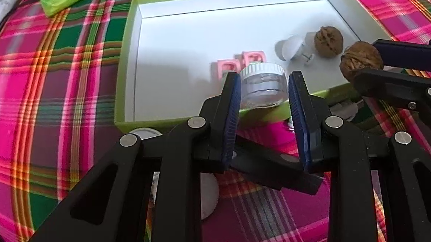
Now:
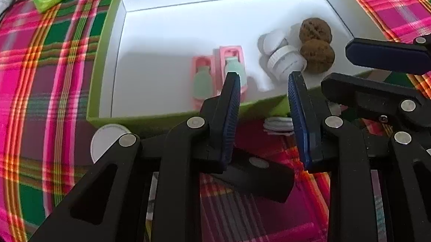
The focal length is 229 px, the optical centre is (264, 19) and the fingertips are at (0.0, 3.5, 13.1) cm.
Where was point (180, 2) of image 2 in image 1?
[196, 9]
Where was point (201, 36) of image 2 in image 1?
[220, 43]
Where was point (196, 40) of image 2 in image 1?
[215, 47]
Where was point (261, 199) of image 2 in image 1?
[293, 193]
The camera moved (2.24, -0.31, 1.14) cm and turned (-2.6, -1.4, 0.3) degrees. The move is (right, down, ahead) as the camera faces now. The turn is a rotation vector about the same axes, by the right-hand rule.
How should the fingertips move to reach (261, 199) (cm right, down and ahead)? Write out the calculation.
In image 1: (293, 193)
Lens distortion: too large to triangulate
Depth ≈ 11.3 cm
Right of the camera ≈ -0.2 cm
Down from the camera ≈ 11.5 cm
From the fingertips = (right, down, depth) - fingertips = (-0.2, 11.5, 11.3) - (0.0, 3.5, 13.1) = (-0.2, 8.0, -1.8) cm
Between the fingers? no
